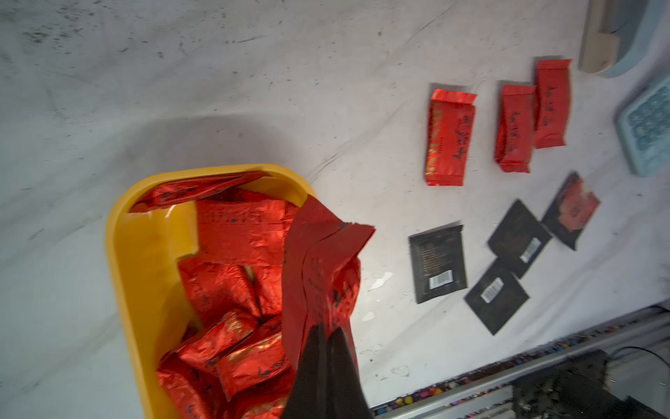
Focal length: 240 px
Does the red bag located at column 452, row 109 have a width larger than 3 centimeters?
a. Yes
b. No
a
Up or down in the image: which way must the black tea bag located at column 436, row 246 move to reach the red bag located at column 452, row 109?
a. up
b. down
a
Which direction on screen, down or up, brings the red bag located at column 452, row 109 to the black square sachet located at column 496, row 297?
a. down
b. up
a
